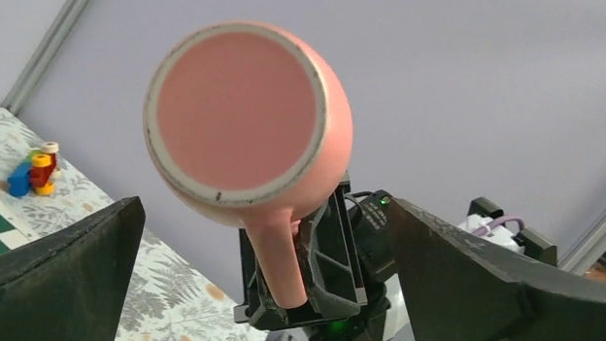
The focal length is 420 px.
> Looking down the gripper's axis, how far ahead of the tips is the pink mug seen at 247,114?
0.6 cm.
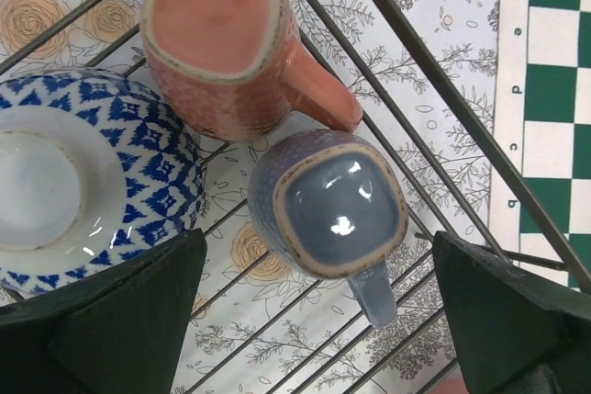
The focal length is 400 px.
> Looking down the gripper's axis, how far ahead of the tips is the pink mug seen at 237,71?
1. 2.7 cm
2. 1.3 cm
1. 2.7 cm
